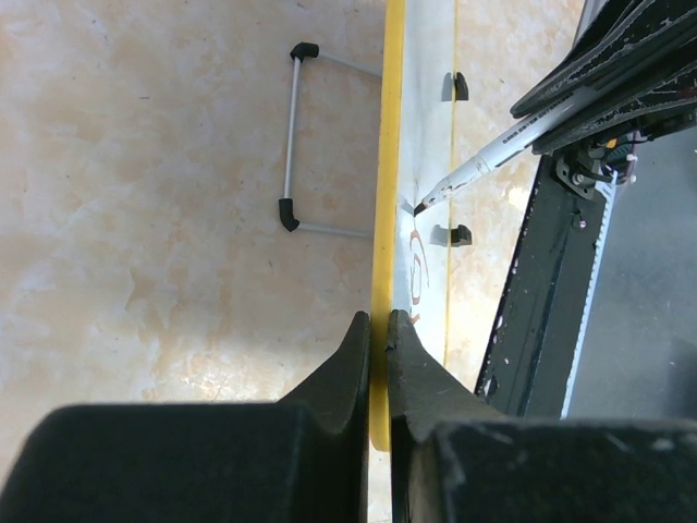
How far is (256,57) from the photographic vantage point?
0.376 meters

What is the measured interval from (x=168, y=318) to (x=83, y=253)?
2.60 inches

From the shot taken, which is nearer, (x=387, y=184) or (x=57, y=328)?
(x=387, y=184)

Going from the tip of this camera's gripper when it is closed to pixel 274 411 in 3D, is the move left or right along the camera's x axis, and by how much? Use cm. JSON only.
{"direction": "left", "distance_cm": 1.6}

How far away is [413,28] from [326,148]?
0.747 ft

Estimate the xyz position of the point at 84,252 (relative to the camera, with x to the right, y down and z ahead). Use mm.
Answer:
(-166, -6, 308)

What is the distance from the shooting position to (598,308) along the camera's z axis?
0.539m

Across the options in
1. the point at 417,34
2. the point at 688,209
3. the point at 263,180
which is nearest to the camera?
the point at 417,34

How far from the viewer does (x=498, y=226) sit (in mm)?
482

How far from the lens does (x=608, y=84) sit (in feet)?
0.502

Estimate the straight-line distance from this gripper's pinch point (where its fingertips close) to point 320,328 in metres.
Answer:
0.233

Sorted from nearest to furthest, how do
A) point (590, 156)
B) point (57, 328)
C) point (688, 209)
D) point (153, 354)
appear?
1. point (57, 328)
2. point (153, 354)
3. point (590, 156)
4. point (688, 209)

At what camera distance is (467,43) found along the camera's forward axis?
488 millimetres

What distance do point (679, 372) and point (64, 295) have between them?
27.82 inches

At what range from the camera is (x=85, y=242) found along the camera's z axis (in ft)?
1.015

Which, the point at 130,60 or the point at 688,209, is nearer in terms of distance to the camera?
the point at 130,60

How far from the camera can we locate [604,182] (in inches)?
22.52

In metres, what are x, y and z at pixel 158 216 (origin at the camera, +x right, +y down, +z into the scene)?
(-0.129, -0.031, 0.331)

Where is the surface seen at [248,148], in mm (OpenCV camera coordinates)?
(-75, -86, 365)

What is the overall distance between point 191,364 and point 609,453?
0.330 meters

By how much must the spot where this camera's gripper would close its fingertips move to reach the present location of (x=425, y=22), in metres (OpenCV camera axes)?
(0.022, -0.122, 0.050)

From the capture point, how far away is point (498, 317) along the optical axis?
46.7cm

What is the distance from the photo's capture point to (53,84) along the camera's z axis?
0.310 metres

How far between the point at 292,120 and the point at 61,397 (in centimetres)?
25.0

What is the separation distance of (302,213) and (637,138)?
0.494 meters

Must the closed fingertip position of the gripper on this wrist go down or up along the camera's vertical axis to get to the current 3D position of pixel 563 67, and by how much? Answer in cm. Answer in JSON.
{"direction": "up", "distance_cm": 9.4}

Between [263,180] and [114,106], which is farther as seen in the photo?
[263,180]
